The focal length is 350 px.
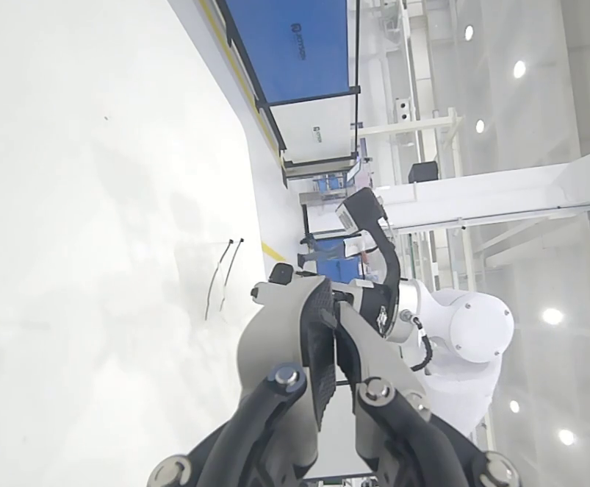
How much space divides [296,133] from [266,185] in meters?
0.574

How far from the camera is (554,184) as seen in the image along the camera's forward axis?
268.0cm

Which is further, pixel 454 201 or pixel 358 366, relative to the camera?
pixel 454 201

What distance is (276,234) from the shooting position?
3.105m

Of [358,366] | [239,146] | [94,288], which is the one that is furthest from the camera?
[239,146]

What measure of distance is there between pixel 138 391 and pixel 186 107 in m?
0.353

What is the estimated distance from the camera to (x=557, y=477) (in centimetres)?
286.8

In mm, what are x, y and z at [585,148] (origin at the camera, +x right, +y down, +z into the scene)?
(2481, -826, 2762)

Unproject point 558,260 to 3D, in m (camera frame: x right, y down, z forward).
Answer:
(2.568, 0.140, 3.028)

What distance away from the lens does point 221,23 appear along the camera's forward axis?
2.285 metres

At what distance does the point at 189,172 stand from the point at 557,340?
3881 mm

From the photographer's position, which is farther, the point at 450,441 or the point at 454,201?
the point at 454,201

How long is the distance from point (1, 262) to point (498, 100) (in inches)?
182.54

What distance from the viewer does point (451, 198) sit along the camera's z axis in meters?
2.938

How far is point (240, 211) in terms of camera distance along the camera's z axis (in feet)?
2.072

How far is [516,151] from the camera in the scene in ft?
11.538

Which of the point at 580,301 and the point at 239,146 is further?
the point at 580,301

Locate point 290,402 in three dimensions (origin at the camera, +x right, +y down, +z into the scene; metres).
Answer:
(-0.001, 0.042, 0.083)

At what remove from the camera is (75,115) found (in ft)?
0.900

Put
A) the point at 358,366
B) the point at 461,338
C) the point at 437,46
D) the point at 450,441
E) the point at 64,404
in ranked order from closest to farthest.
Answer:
the point at 450,441, the point at 358,366, the point at 64,404, the point at 461,338, the point at 437,46

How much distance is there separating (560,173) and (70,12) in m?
3.381

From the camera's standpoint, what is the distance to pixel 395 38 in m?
4.426

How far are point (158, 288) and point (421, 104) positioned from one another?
206.14 inches
